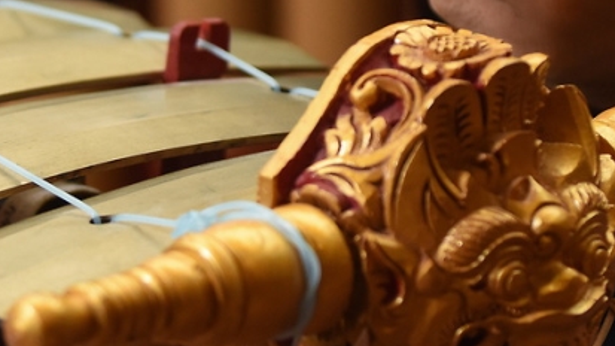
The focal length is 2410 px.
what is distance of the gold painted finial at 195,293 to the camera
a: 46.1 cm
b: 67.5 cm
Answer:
b
